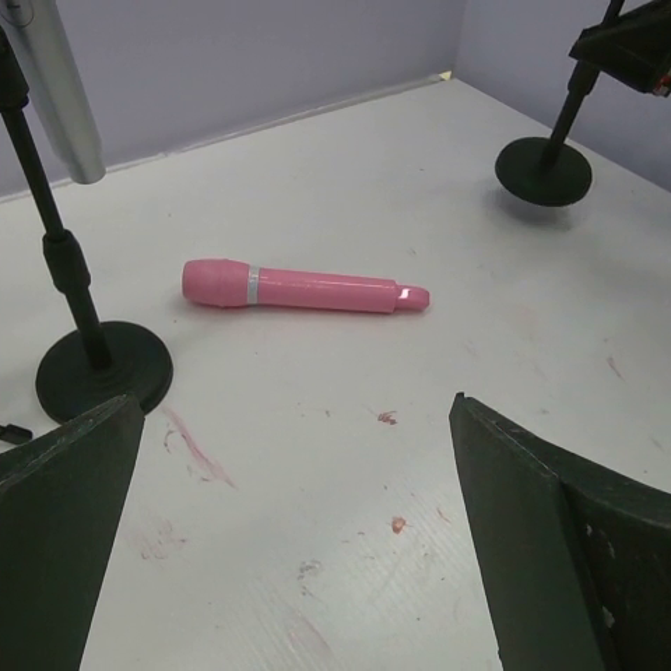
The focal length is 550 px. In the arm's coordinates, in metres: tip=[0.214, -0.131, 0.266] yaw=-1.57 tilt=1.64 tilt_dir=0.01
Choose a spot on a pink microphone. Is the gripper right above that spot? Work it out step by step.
Pink microphone: pixel (222, 283)
Going straight down, the gripper lands at: (285, 659)
Error right in the picture ≈ -0.070 m
Error up in the picture ≈ 0.297 m
Picture right, in the arm's axes = (cos(yaw), sin(yaw)) = (cos(-1.57), sin(-1.57)) = (0.001, -1.000)
Picture up, in the arm's axes = (-sin(yaw), cos(yaw)) = (1.000, 0.001)
Move = error right × picture right + error up × picture up = -0.070 × (0.001, -1.000) + 0.297 × (1.000, 0.001) = (0.297, 0.070) m
New position = tip + move = (0.214, -0.131) + (0.297, 0.070) = (0.511, -0.061) m
Distance to move = √(0.297² + 0.070²) = 0.305 m
Lined up (within 0.02 m)? 0.305 ≥ 0.02, so no
